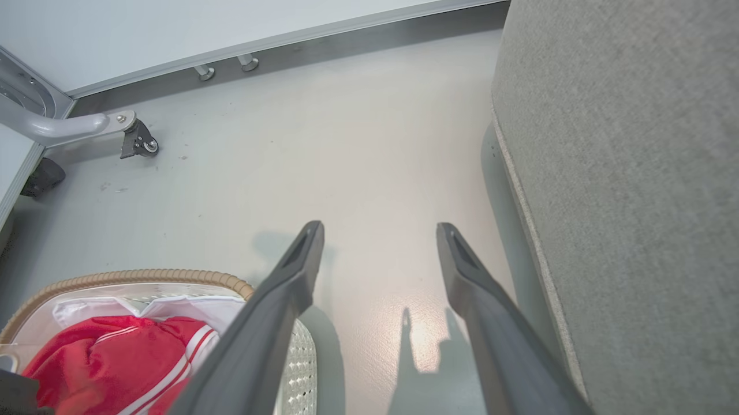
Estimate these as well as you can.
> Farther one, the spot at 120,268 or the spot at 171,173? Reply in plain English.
Probably the spot at 171,173.
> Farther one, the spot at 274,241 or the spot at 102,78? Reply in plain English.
Probably the spot at 102,78.
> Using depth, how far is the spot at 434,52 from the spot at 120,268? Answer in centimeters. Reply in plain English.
About 63.2 centimeters.
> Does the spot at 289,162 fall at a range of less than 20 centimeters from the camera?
no
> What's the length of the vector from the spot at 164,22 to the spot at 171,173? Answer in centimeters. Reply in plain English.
Looks like 24.9 centimeters.
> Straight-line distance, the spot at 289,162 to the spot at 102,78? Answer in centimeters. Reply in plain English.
Close to 43.8 centimeters.
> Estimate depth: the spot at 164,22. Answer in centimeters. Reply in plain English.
Approximately 44.5 centimeters.
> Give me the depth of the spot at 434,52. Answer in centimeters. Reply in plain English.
Maybe 50.1 centimeters.
